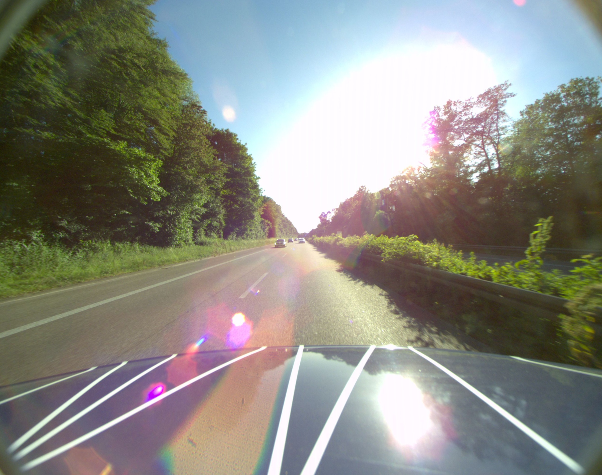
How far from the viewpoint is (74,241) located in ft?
39.5

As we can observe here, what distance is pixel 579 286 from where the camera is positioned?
24.5 ft

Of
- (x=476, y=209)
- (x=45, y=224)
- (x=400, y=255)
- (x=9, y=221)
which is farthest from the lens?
(x=476, y=209)

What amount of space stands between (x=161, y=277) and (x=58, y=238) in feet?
20.0

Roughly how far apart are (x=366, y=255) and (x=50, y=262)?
13.8m

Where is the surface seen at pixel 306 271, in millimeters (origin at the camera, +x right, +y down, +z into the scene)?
(200, 1532, 10162)

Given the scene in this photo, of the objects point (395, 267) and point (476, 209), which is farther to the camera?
point (476, 209)

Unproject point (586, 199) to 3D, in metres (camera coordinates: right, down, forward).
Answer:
(19.25, -2.74, 14.34)

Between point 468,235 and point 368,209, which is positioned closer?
point 468,235

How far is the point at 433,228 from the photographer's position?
32080 mm

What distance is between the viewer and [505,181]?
25.5 m

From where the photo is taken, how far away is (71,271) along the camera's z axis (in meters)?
8.75

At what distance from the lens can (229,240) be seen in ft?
114

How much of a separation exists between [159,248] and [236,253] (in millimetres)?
7508

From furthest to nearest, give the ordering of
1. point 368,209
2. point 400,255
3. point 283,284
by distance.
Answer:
point 368,209 > point 283,284 > point 400,255

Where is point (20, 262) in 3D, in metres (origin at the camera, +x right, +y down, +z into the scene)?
(-11.40, 0.93, 8.55)

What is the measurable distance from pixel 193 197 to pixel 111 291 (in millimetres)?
13907

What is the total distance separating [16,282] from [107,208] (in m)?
7.46

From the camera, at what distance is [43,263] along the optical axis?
25.7 feet

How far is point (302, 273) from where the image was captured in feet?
32.5

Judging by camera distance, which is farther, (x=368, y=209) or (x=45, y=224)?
(x=368, y=209)

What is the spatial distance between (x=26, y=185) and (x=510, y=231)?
32.6 meters

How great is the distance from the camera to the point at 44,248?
9555 millimetres
